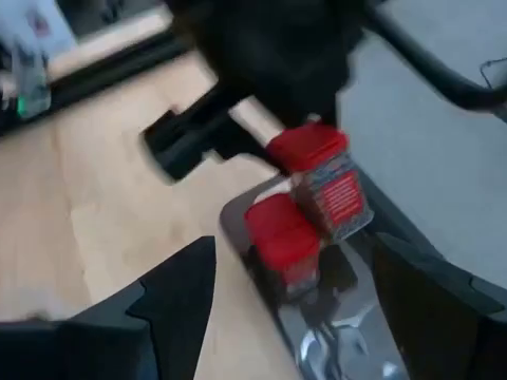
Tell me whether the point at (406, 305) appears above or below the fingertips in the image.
below
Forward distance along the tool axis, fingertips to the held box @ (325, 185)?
approximately 13.6 cm
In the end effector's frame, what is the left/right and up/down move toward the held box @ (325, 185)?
right 3.6 cm and down 2.7 cm
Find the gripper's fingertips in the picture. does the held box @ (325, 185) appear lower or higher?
higher
